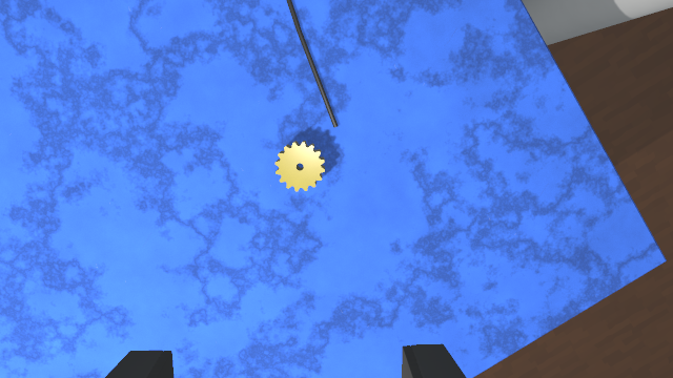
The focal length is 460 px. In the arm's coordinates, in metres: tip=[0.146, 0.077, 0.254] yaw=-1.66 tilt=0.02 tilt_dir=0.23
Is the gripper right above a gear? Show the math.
Gear: pixel (297, 172)
Going straight down, the gripper lands at: (314, 190)
Gap right in the picture ≈ -0.013 m
Gap up in the picture ≈ 0.019 m
Picture right, in the arm's axes = (cos(yaw), sin(yaw)) = (cos(-1.66), sin(-1.66)) = (-0.089, -0.996)
Picture up, in the arm's axes = (-sin(yaw), cos(yaw)) = (0.996, -0.089)
Move = gap right × picture right + gap up × picture up = -0.013 × (-0.089, -0.996) + 0.019 × (0.996, -0.089) = (0.020, 0.011) m
Goal = tip + move = (0.146, 0.077) + (0.020, 0.011) = (0.166, 0.088) m
Distance to move = √(0.020² + 0.011²) = 0.023 m
Lined up (within 0.02 m)? 0.023 ≥ 0.02, so no
